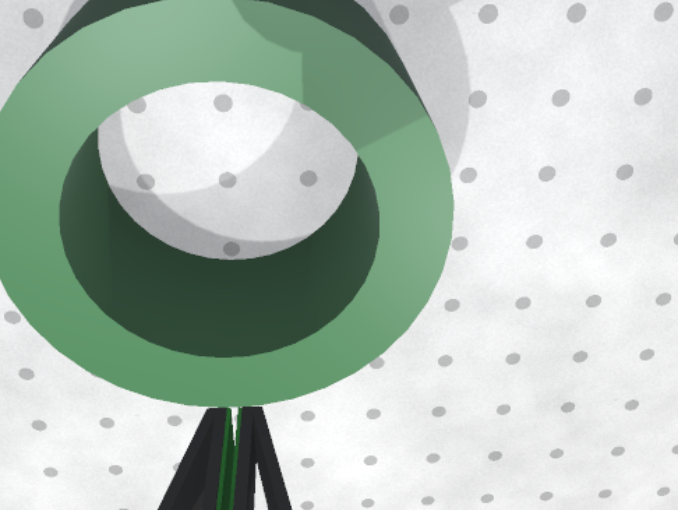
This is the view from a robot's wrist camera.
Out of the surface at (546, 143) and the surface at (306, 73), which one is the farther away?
the surface at (546, 143)

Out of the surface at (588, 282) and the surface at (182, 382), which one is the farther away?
the surface at (588, 282)

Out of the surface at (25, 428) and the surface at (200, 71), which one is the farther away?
the surface at (25, 428)

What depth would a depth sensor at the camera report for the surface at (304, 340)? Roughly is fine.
about 20 centimetres

